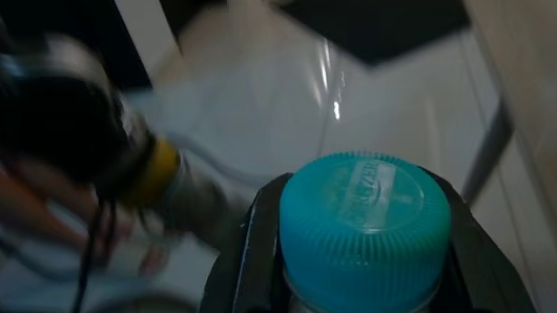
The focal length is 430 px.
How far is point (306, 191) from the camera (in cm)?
7.0
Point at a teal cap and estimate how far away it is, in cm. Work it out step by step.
Location: (366, 217)
Endpoints: (280, 236), (448, 236)
Size in the image = 448 − 280 = 168 px
Real size ≈ 2.6 cm
Distance from the camera = focal length × real size / size in the image = 430 × 2.6 / 168 = 6.7 cm
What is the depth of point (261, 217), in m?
0.076
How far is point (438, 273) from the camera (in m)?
0.066
